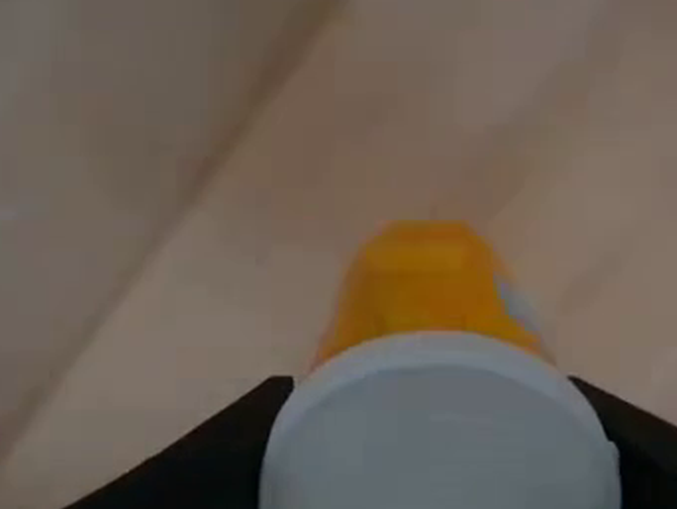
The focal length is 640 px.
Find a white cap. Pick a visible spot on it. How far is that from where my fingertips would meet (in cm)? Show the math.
Where the fingertips would meet: pixel (430, 409), depth ≈ 11.0 cm
White cap: pixel (442, 488), depth ≈ 7.5 cm
Forward = object depth - fingertip depth = 7.5 - 11.0 = -3.5 cm
Right of the fingertips ≈ -0.2 cm
Down from the fingertips ≈ 0.3 cm
Distance = √(forward² + right² + down²) = √((-3.5)² + (-0.2)² + 0.3²) = 3.5 cm
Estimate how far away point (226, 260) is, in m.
0.179
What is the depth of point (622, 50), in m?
0.166
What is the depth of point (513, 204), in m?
0.184
